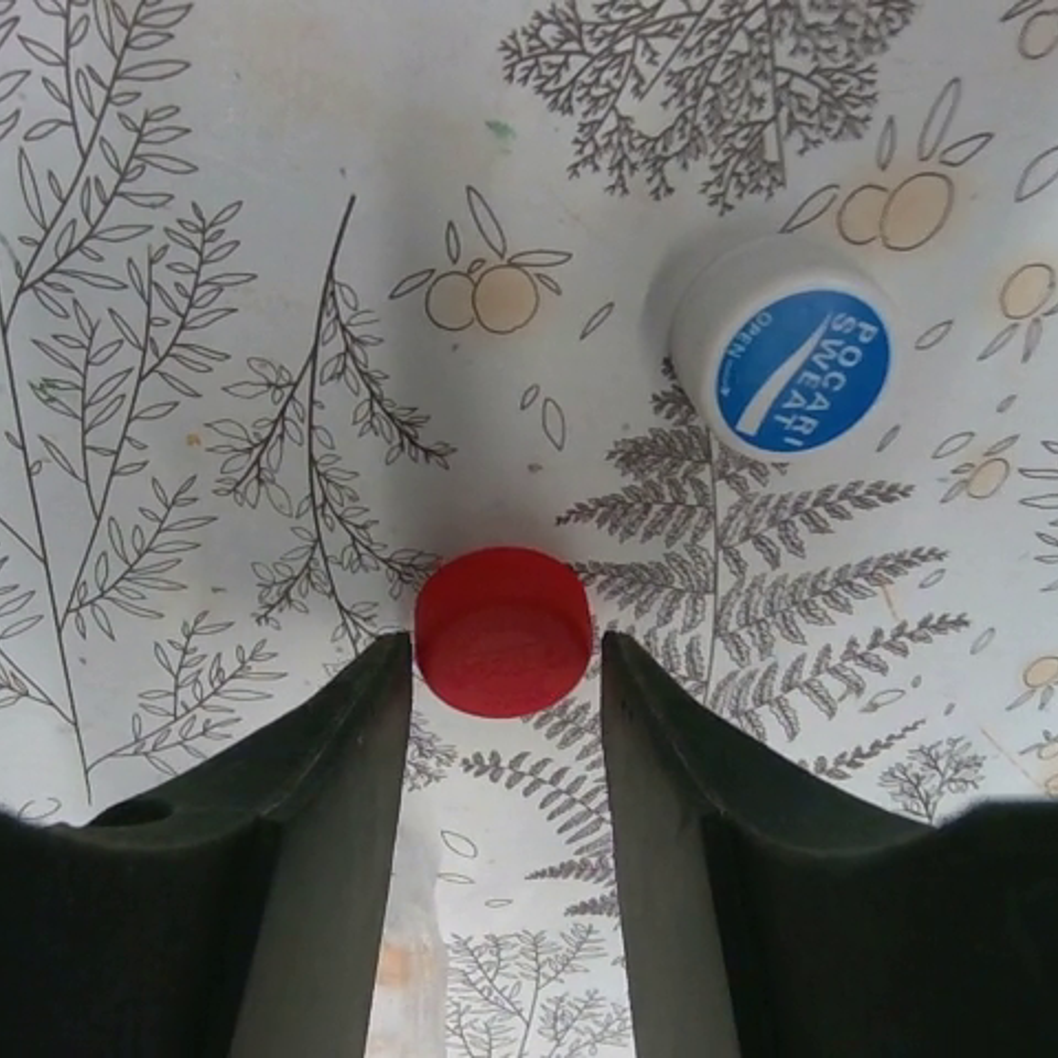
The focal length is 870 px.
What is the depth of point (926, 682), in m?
0.179
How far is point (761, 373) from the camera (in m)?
0.119
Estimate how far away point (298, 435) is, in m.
0.136
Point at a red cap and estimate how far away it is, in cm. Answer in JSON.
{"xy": [503, 633], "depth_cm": 13.8}
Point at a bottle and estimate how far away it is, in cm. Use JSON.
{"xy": [783, 336], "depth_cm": 11.6}
